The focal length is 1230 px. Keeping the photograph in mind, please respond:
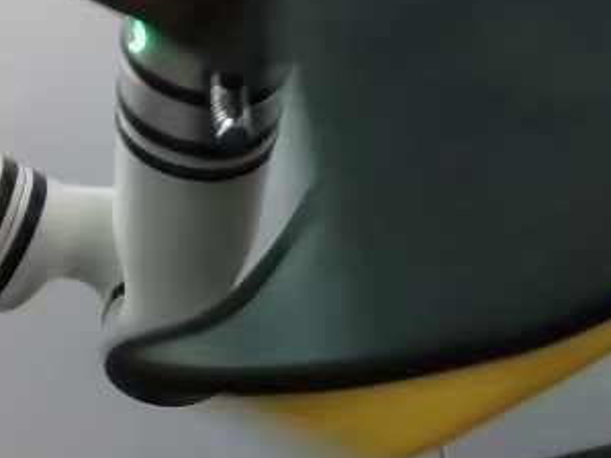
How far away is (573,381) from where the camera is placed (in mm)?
766

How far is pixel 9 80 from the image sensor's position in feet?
2.318

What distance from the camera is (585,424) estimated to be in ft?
2.530

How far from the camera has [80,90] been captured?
710 mm

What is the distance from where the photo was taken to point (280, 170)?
0.726 meters

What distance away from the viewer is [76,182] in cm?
71.8
